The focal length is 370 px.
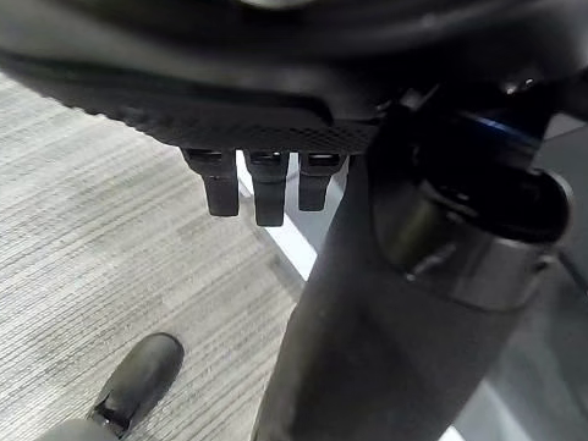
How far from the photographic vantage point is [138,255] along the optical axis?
585 millimetres

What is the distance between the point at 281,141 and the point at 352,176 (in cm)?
1.8

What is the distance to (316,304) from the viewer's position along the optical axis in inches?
3.26

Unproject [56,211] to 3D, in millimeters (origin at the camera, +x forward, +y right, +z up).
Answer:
(582, -368, 13)

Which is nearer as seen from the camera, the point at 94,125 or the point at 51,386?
the point at 51,386

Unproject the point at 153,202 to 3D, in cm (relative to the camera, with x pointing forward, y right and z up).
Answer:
(61.0, -23.1, 3.0)

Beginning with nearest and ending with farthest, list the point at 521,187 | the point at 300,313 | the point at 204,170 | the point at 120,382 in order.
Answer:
the point at 521,187, the point at 300,313, the point at 204,170, the point at 120,382

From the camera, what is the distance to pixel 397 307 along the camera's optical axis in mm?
68

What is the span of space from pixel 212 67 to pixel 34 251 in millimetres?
636

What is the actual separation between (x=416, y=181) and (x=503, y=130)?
1.6 centimetres

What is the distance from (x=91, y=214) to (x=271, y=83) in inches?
24.40

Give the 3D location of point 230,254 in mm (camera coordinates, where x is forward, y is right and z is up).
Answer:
(609, -106, -57)

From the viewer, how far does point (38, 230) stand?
57.1 centimetres

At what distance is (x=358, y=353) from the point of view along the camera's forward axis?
0.249ft

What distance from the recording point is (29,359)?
526mm

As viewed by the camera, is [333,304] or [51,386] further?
[51,386]

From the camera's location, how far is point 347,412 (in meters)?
0.083

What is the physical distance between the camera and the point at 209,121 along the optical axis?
7.0 cm

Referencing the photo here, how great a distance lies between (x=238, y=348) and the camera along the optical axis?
1.879ft

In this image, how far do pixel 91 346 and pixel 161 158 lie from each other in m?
0.310

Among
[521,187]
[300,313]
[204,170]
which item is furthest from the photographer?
[204,170]

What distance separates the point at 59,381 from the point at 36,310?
107mm
